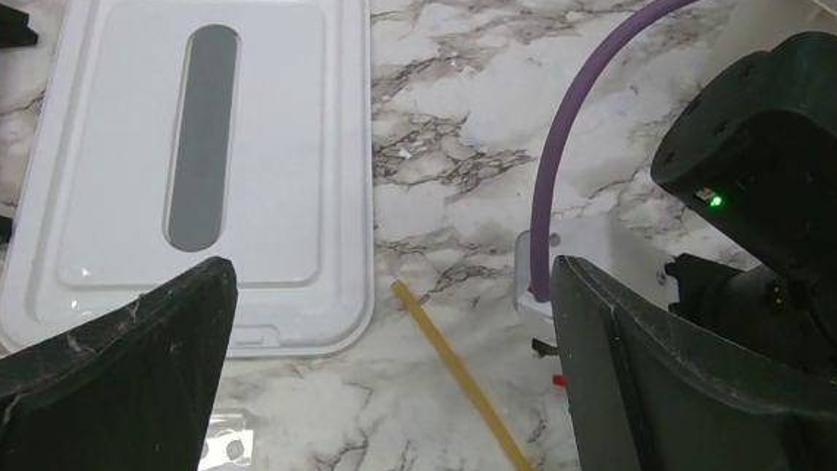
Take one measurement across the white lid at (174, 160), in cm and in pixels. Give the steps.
Actual span ≈ 20.9 cm
Edge pixels: (33, 158), (369, 165)
Span in the image = sqrt((369 - 33)^2 + (165 - 158)^2) = 336 px
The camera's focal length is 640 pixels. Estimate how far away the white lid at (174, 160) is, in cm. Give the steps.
Depth = focal length * actual span / span in the image = 640 * 20.9 / 336 = 39.8 cm
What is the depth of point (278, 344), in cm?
36.3
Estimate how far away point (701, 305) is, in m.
0.282
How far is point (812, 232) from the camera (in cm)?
20.0
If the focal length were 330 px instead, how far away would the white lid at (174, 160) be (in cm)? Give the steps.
Depth = focal length * actual span / span in the image = 330 * 20.9 / 336 = 20.5 cm
